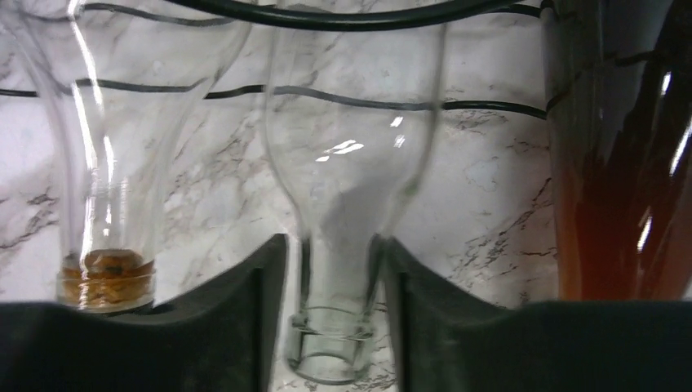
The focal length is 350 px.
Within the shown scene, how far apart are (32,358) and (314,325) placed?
15.7 centimetres

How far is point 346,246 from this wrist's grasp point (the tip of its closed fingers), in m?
0.028

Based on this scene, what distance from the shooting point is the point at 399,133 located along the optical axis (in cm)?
16.9

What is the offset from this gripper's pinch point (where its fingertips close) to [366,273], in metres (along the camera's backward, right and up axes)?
(-0.027, 0.015, -0.018)

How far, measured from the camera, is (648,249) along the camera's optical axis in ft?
0.345

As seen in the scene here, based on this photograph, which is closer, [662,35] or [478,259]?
[662,35]

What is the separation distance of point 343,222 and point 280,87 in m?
0.074

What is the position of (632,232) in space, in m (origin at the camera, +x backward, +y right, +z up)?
(-0.106, 0.086, -0.010)

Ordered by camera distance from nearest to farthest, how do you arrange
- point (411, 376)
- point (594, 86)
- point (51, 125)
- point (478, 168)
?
point (411, 376)
point (594, 86)
point (478, 168)
point (51, 125)

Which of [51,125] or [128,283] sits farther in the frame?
[51,125]

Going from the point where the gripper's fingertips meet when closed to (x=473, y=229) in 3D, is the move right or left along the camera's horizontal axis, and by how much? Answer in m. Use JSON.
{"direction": "right", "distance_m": 0.065}

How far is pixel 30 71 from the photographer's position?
0.196 meters

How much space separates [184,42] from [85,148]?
0.083 meters

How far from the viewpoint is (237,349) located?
3.21 inches

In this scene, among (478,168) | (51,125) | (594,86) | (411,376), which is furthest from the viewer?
(51,125)

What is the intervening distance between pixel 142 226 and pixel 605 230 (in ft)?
0.689

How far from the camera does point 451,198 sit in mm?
168

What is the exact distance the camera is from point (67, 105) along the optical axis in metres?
0.194

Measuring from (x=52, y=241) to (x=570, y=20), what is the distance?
269 millimetres

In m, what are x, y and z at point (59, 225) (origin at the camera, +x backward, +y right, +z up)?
(-0.200, -0.164, -0.016)

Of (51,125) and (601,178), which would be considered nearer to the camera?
(601,178)

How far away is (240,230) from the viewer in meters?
0.184

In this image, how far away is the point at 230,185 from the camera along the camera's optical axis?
0.183 metres

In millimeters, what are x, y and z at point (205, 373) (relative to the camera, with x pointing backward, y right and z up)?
(-64, -26, -32)

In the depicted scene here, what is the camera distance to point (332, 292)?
17.9cm

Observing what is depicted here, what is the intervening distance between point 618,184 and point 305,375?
16.2 cm

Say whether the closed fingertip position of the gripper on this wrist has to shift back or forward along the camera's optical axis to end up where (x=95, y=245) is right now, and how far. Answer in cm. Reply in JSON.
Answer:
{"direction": "back", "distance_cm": 3.0}
